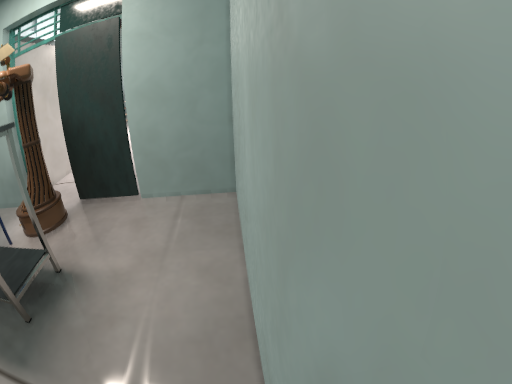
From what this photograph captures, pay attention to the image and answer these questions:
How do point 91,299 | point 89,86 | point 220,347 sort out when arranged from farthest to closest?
point 89,86 > point 91,299 > point 220,347

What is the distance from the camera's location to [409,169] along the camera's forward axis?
0.271 feet

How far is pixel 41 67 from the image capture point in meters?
2.40

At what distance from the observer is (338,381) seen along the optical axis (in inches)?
5.63

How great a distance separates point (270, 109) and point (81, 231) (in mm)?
2348

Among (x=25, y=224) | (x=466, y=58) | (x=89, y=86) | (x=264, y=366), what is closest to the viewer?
(x=466, y=58)

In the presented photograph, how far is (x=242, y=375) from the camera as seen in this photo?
87.3cm

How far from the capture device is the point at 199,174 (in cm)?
251.7

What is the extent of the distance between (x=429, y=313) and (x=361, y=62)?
4.71 inches

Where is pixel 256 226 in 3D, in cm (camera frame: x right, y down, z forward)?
(0.1, 10.2, 70.9)

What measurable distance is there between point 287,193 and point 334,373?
0.21 metres

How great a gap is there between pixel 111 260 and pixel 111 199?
1214 mm

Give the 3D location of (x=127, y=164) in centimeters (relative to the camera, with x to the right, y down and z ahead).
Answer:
(-142.5, -30.5, 241.9)

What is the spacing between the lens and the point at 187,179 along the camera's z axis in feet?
8.28

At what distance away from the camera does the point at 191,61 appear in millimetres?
2025

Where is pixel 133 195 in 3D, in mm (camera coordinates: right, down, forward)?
(-1427, 41, 2579)

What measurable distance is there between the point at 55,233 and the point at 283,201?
2581mm

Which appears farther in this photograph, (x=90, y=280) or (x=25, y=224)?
(x=25, y=224)

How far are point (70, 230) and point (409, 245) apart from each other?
2657 mm

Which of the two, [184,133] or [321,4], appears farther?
[184,133]

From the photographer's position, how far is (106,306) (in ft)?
3.85

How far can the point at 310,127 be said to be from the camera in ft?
0.64
